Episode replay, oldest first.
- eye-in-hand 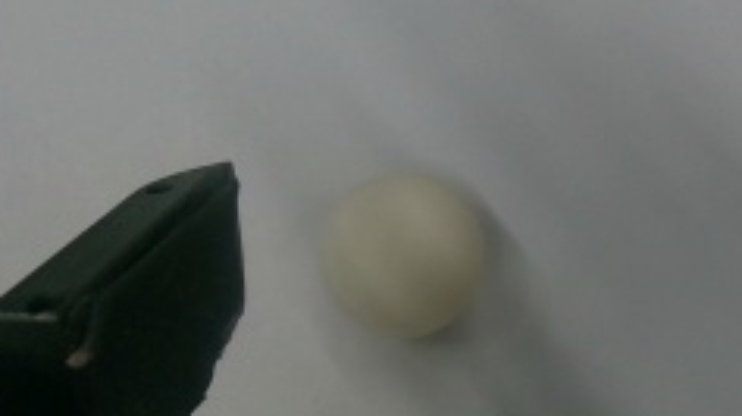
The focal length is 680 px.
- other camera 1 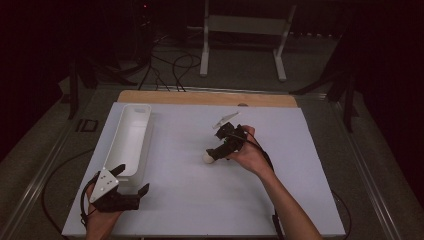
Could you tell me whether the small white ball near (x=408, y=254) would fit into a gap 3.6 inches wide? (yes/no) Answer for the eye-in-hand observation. yes
